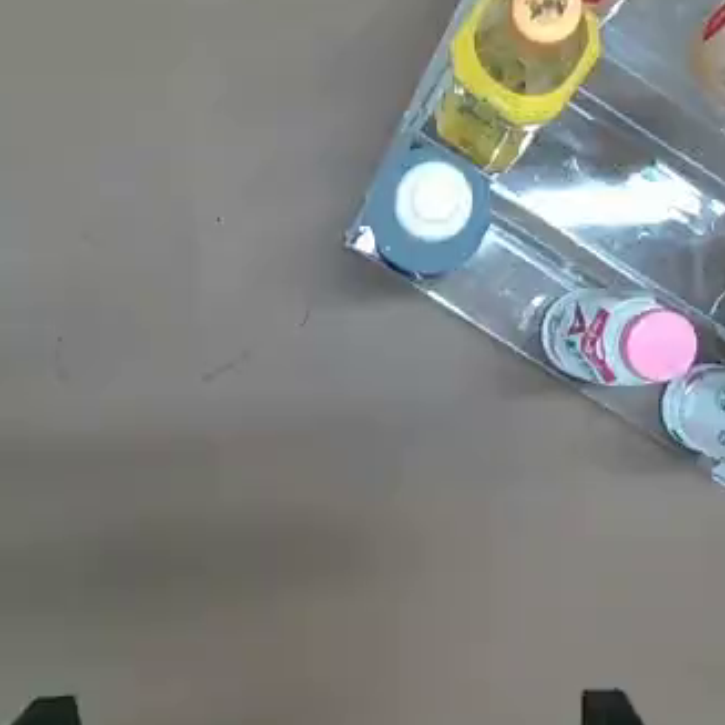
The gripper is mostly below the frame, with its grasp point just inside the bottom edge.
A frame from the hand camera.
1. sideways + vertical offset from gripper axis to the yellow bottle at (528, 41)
Right by 6.5 centimetres, up by 17.5 centimetres.
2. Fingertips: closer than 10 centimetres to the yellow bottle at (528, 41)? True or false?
False.
